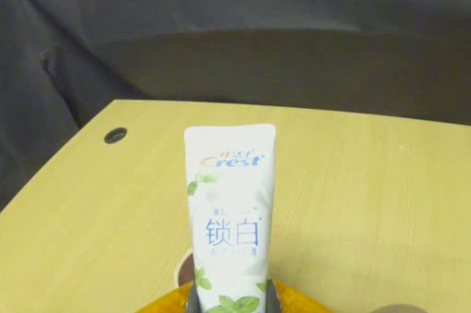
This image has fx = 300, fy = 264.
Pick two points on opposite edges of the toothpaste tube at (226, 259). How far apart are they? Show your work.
Physical size: about 3.1 cm
Edge pixels: (193, 259), (267, 259)
Size in the image = 267 - 193 = 74 px
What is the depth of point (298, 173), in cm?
41.1
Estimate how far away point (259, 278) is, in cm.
11.6
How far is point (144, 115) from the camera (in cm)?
63.3
